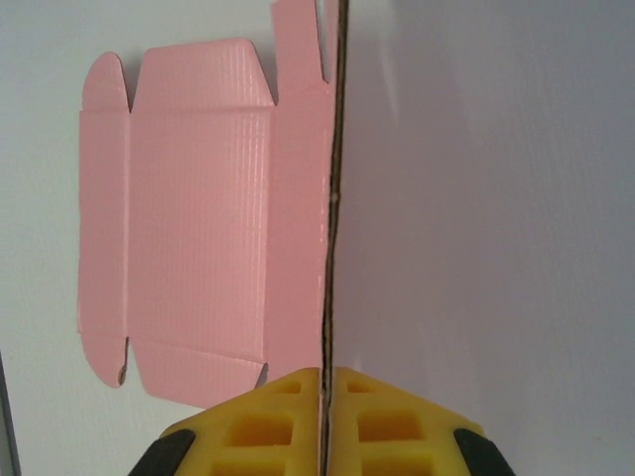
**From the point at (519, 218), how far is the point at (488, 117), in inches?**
2.1

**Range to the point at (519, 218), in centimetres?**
19.0

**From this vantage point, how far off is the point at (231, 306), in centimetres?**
21.4

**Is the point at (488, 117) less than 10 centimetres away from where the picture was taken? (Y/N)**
N

